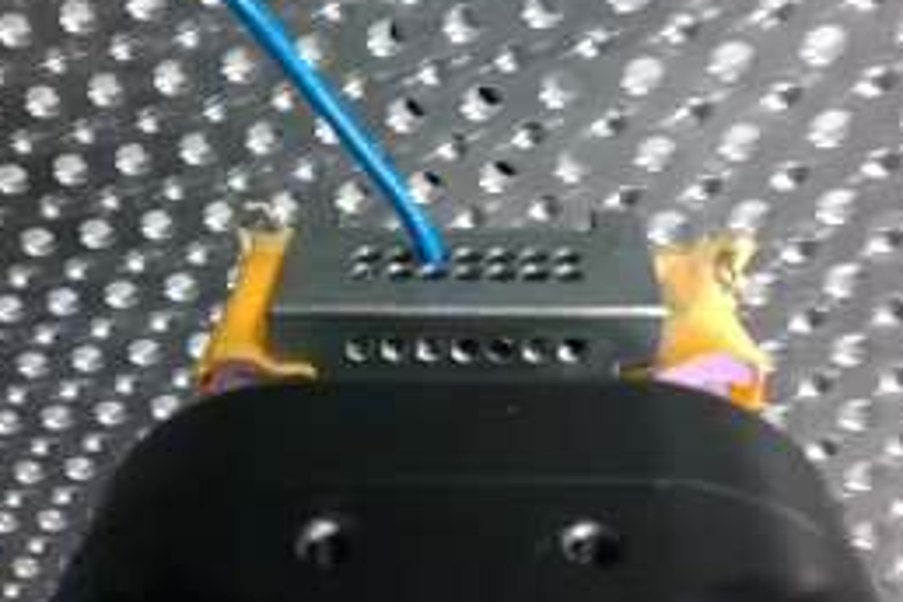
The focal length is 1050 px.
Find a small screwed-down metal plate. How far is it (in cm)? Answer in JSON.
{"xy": [540, 306], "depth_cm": 10.8}
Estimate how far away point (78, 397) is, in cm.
32.7
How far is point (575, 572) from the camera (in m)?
0.071
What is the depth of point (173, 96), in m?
0.275
